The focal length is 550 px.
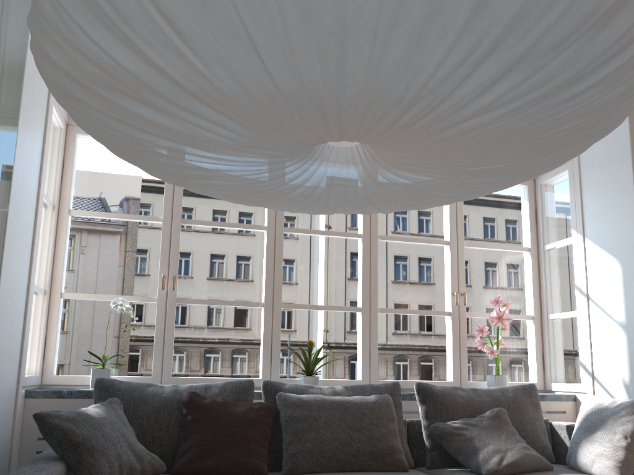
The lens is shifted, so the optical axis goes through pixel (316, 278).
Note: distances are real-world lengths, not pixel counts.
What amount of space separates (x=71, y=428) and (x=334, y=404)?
1.28 m

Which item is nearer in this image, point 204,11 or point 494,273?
point 204,11

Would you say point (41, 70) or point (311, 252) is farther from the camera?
point (311, 252)

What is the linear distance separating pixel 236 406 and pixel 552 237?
29965 mm

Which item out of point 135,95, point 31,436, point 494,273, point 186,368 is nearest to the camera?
point 135,95

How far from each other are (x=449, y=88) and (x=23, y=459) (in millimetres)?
2906

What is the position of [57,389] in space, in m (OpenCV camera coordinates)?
(-1.43, 0.61, 3.01)

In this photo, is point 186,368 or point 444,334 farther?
point 186,368

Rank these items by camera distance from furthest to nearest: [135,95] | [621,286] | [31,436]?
[621,286] → [31,436] → [135,95]

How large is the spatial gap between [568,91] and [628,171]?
2804 millimetres

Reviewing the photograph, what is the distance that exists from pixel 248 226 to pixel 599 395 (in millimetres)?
2567

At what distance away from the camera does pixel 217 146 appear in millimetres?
1269

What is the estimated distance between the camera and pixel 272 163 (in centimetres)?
138

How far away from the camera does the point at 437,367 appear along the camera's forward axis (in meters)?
51.4

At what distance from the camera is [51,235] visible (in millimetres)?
3340

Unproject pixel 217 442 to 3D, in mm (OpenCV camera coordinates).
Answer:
(-478, 784, 2615)

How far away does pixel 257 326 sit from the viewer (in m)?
57.8

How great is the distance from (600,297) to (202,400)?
2634 mm

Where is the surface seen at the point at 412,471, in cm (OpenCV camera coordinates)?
(49, 100, 284)

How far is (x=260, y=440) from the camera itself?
269 cm

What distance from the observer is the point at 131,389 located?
2.81 meters

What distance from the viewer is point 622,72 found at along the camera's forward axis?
1.07m

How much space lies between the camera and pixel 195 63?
981 millimetres
